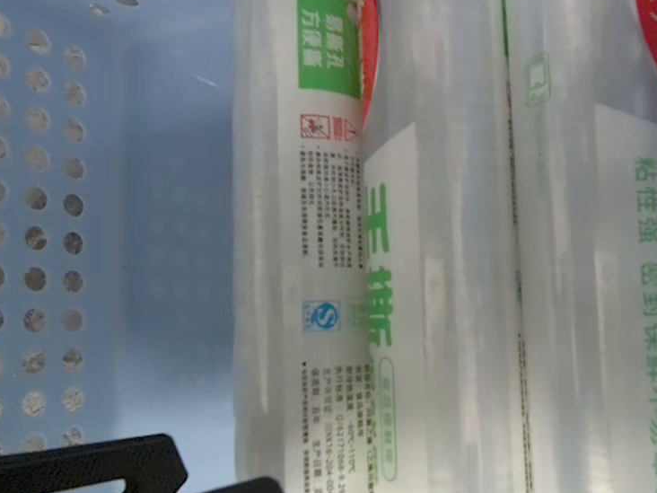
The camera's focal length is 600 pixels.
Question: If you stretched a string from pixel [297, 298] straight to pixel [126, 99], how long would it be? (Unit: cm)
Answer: About 15.8 cm apart.

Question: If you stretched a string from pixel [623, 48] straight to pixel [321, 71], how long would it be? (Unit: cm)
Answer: About 9.2 cm apart.

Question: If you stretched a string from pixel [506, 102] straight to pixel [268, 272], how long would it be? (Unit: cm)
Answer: About 8.5 cm apart.

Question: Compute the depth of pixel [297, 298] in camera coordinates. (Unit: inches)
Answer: Roughly 7.3 in from the viewpoint.

